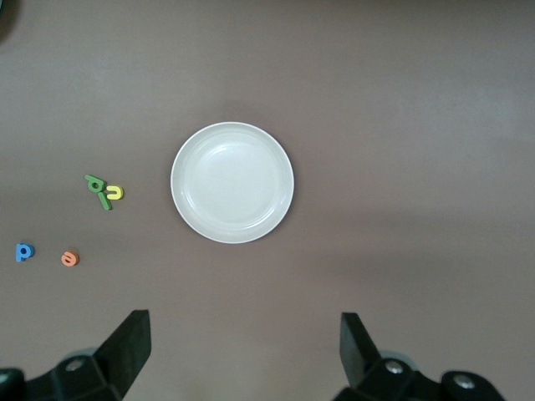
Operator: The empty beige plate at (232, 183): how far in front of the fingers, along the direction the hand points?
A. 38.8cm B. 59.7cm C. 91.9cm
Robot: A.
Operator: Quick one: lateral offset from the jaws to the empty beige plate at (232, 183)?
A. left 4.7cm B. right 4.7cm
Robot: A.
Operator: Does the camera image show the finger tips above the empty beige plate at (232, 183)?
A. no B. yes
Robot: A.
